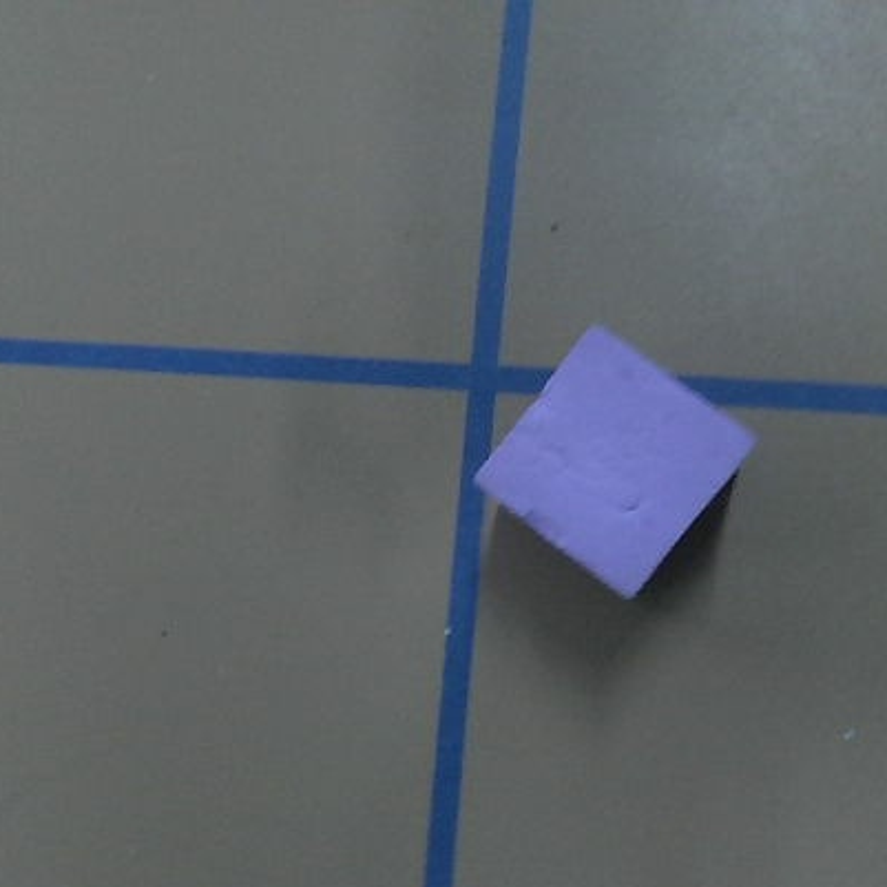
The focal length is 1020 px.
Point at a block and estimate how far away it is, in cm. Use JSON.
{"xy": [620, 454], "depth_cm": 29.3}
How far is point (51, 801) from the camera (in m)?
0.37
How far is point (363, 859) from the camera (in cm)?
35.0
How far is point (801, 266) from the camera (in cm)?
34.1
